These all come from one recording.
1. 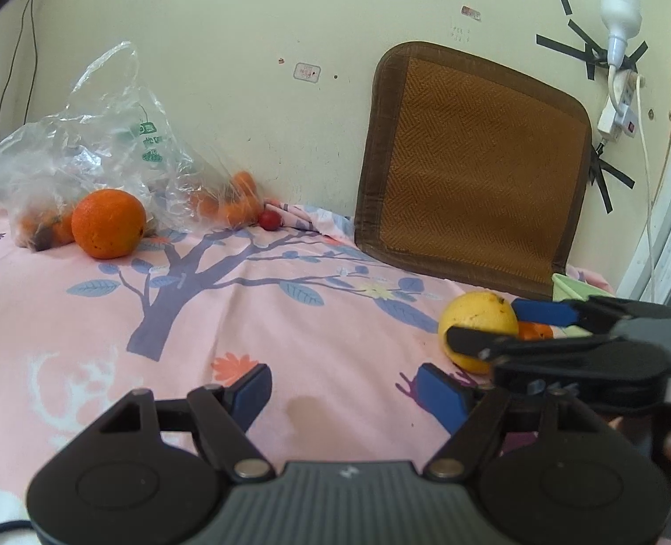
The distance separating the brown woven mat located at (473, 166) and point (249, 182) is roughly 320mm.
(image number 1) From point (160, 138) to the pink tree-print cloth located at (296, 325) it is 273mm.
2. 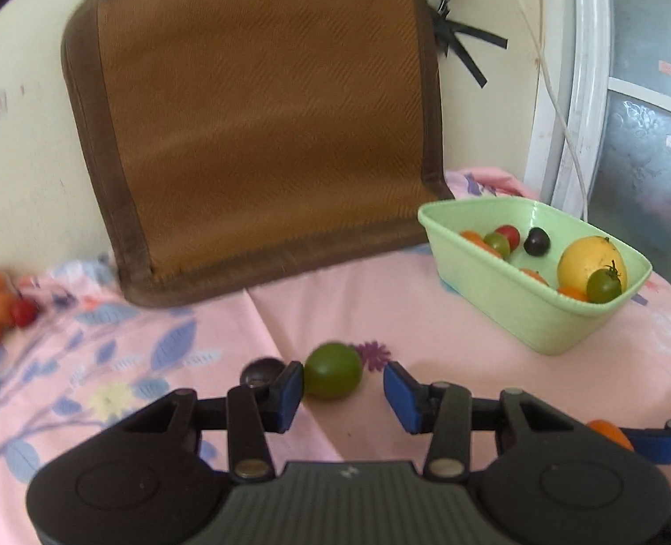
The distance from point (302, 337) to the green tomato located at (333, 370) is 60mm.
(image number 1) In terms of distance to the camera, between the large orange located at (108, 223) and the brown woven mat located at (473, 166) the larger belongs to the brown woven mat.
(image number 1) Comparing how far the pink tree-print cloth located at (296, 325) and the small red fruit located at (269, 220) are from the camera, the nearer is the pink tree-print cloth.
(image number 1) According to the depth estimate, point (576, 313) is 174mm from the camera.
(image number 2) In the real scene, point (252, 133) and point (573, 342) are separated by 314mm, point to point.
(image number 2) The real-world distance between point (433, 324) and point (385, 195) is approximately 202mm.
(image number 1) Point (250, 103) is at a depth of 405mm.
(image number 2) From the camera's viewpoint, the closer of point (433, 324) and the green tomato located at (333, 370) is the green tomato located at (333, 370).
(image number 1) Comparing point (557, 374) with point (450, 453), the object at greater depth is point (557, 374).
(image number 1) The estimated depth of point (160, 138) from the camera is 316mm.
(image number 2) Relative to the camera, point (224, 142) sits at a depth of 280mm.
